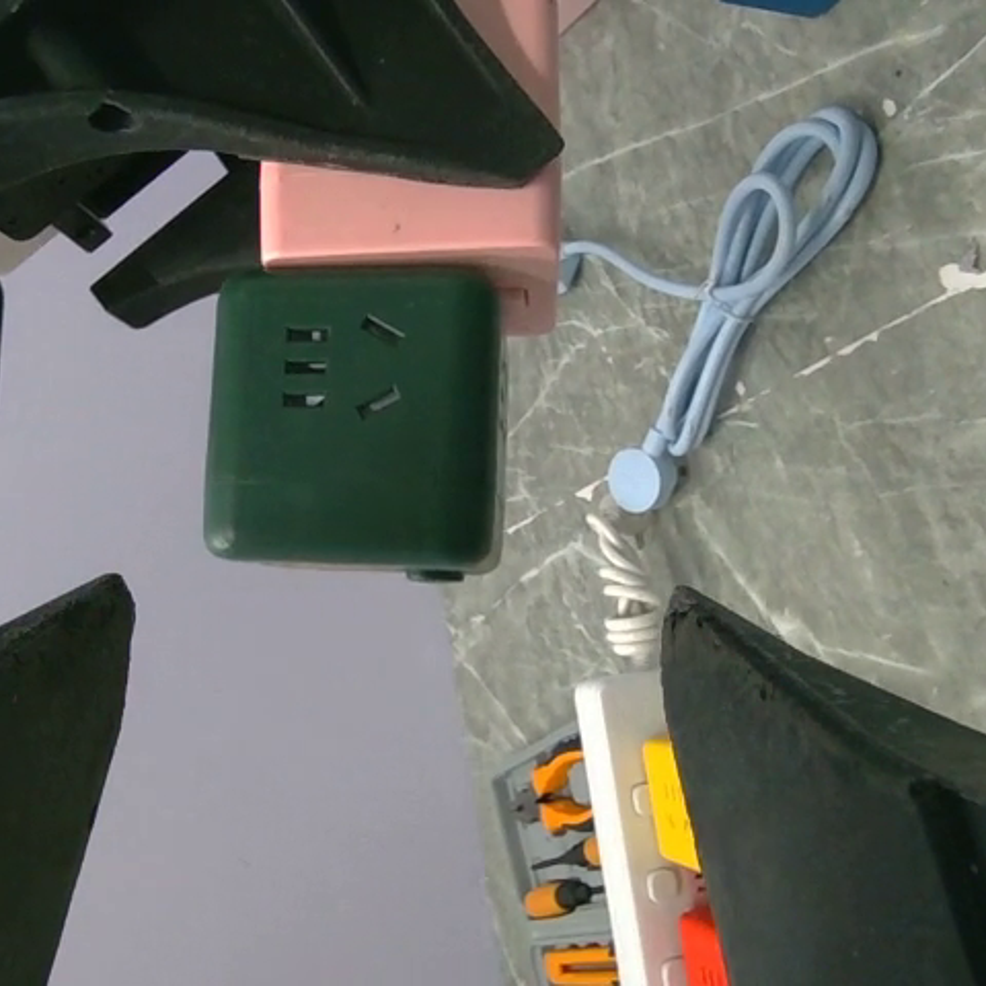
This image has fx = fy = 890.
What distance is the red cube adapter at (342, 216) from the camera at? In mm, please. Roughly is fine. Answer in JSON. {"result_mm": 172}
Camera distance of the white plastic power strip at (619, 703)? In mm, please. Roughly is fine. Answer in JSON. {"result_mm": 452}
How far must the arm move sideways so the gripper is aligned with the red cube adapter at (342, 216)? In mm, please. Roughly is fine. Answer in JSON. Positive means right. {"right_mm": -12}
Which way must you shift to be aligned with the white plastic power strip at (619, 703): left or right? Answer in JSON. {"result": "right"}
